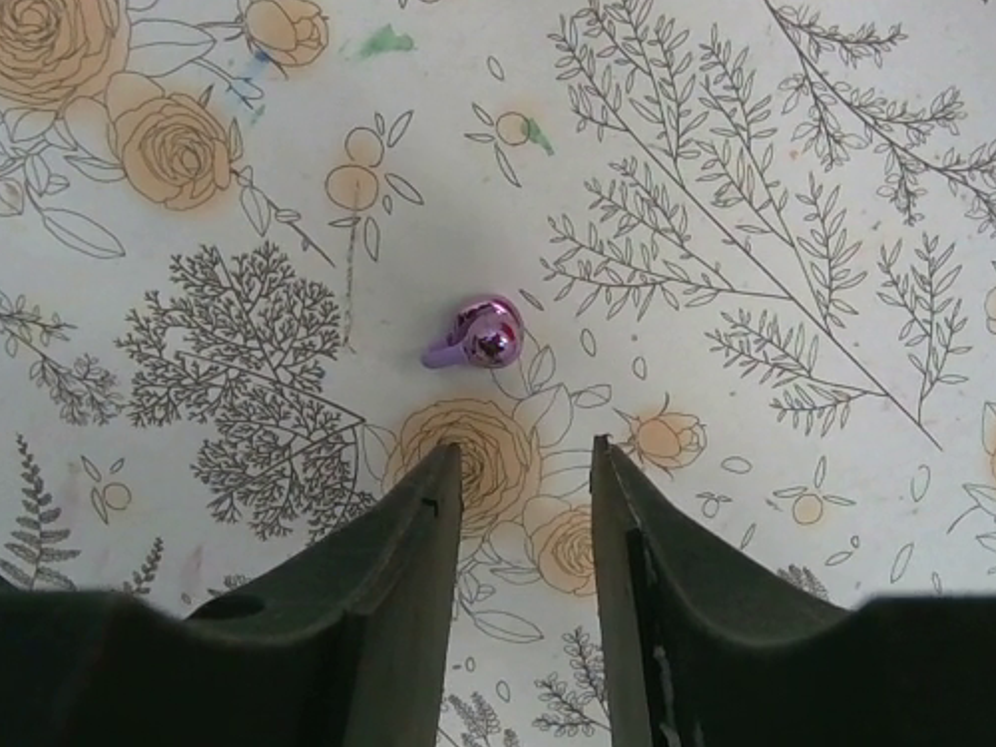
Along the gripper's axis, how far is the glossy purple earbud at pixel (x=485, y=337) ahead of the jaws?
approx. 37 mm
